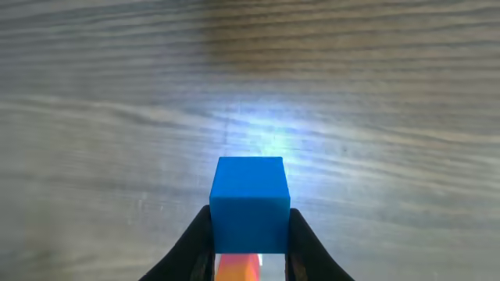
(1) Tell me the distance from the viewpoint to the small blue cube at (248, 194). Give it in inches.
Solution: Approximately 3.2 in.
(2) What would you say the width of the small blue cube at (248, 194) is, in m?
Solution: Around 0.025 m across.
